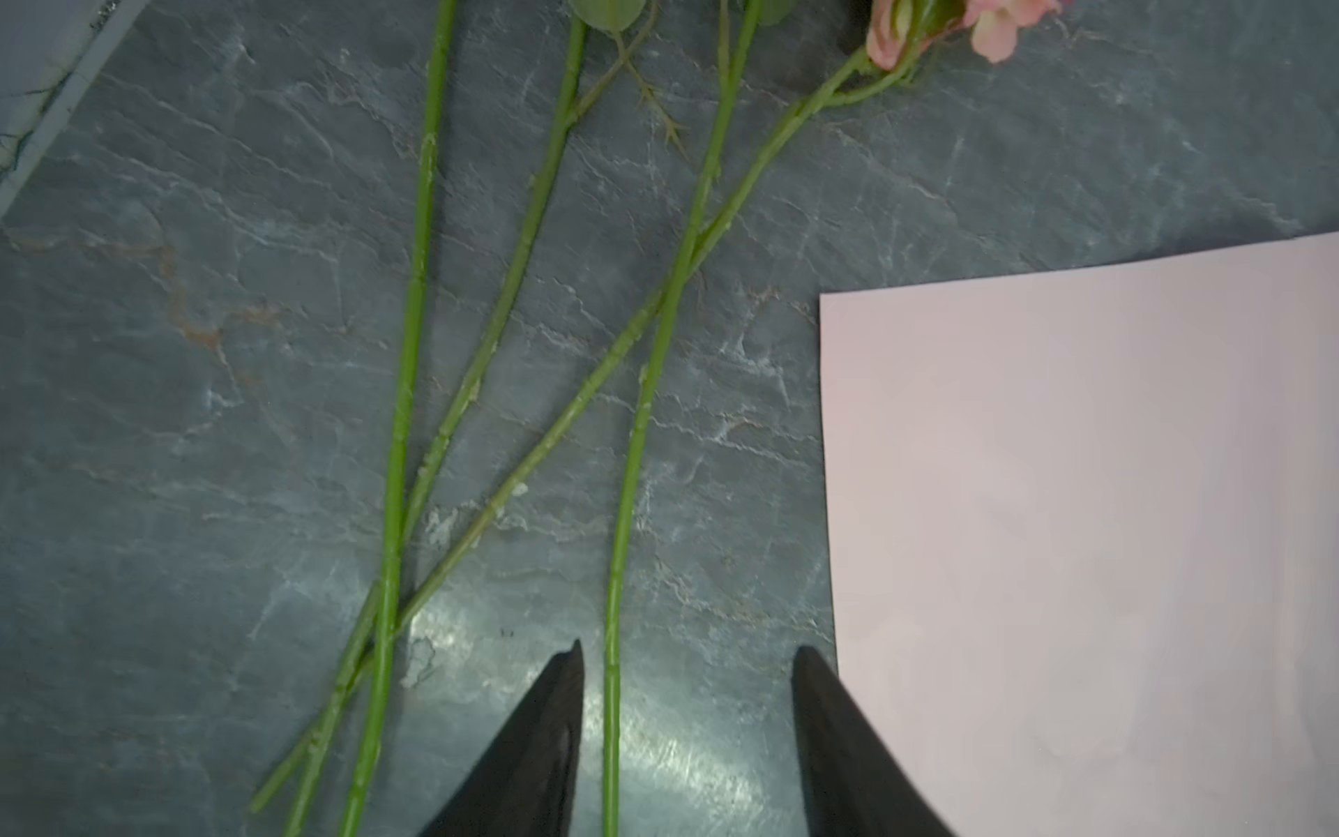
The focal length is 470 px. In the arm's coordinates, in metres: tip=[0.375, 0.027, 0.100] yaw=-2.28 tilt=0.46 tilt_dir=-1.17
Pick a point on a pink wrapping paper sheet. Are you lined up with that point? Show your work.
Pink wrapping paper sheet: pixel (1081, 431)
Going straight down, the gripper lands at: (623, 545)
Gap right in the picture ≈ 0.213 m
Gap up in the picture ≈ 0.035 m
Picture right, in the arm's axes = (cos(yaw), sin(yaw)) = (cos(-2.28), sin(-2.28)) = (-0.651, -0.759)
Picture up, in the arm's axes = (-sin(yaw), cos(yaw)) = (0.759, -0.651)
Move = gap right × picture right + gap up × picture up = 0.213 × (-0.651, -0.759) + 0.035 × (0.759, -0.651) = (-0.112, -0.184) m
Goal = tip + move = (0.375, 0.027) + (-0.112, -0.184) = (0.263, -0.157) m
Length of the move = √((-0.112)² + (-0.184)²) = 0.215 m
Lined up (within 0.02 m)? 0.215 ≥ 0.02, so no
